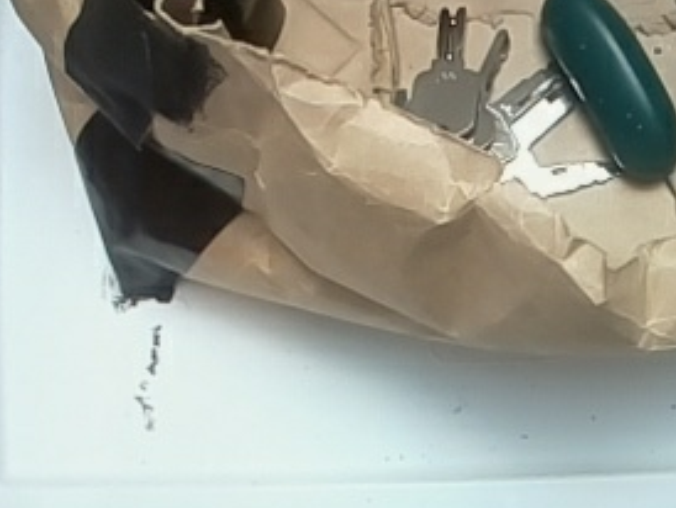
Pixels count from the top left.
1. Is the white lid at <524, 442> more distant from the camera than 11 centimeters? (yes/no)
Yes.
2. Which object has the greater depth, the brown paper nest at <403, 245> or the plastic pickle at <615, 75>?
The plastic pickle.
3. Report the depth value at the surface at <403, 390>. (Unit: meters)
0.277 meters.
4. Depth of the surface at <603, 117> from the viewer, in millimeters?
275 millimeters.
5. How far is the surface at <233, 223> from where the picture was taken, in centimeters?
23.9 centimeters.
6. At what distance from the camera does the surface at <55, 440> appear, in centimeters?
28.7 centimeters.
